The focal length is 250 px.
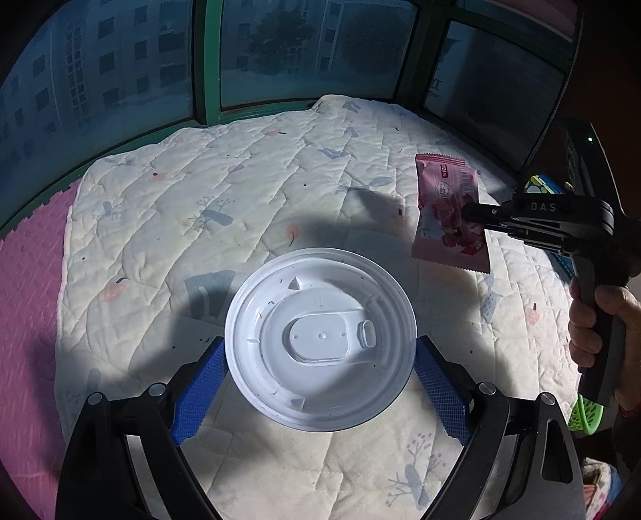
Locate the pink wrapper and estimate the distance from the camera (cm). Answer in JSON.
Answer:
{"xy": [445, 208], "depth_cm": 21.3}

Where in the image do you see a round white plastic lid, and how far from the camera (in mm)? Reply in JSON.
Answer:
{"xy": [320, 340], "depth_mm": 114}

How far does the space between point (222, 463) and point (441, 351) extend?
0.19m

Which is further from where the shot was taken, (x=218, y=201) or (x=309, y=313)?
(x=218, y=201)

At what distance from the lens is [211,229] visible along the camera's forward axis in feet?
0.74

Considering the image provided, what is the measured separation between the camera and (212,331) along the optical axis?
16.7 centimetres

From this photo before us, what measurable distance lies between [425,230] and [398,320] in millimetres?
139

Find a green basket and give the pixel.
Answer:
(589, 416)

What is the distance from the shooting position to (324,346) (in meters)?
0.11

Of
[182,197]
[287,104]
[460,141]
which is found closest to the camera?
[182,197]

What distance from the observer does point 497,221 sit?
0.17m

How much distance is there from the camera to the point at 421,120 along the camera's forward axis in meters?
0.53

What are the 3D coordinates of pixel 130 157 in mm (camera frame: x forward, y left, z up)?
(293, 322, 195)

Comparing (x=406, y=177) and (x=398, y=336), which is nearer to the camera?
(x=398, y=336)

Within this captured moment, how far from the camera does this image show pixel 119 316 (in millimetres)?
153

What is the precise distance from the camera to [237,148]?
1.070 ft

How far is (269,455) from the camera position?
12.3 cm

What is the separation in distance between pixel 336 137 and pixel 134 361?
0.43 m

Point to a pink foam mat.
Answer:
[28,280]

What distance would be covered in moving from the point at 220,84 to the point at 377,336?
524 millimetres

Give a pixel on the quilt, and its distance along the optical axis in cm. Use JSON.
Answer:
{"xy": [240, 192], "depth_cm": 26.4}

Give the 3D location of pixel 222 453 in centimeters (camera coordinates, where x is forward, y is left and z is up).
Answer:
(11.8, 6.3, -11.7)
